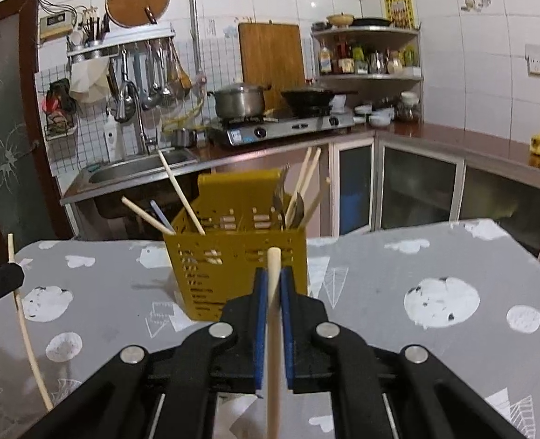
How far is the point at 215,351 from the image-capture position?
7.0cm

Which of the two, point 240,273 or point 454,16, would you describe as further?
point 454,16

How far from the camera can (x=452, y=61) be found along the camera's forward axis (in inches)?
52.30

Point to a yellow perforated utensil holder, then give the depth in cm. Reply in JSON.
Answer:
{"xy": [236, 262], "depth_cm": 30.2}

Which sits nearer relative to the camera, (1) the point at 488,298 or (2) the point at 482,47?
(1) the point at 488,298

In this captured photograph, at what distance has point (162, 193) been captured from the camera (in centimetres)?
112.7

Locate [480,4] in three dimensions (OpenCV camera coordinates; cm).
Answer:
(122.9, -121.5, 95.8)

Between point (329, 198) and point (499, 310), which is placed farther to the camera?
point (329, 198)

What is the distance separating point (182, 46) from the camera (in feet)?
4.41

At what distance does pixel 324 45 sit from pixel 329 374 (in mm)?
2092

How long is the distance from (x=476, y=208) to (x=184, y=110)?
157.8 centimetres

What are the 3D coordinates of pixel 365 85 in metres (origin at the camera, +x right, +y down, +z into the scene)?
(0.711, -0.987, 1.883)

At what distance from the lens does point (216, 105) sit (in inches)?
51.19

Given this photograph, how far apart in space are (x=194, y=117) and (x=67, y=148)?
758 millimetres

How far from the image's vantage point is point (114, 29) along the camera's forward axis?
3.675 feet

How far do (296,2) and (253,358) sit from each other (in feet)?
6.88

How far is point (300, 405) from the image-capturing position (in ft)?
0.76

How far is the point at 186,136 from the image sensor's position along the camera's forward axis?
56.14 inches
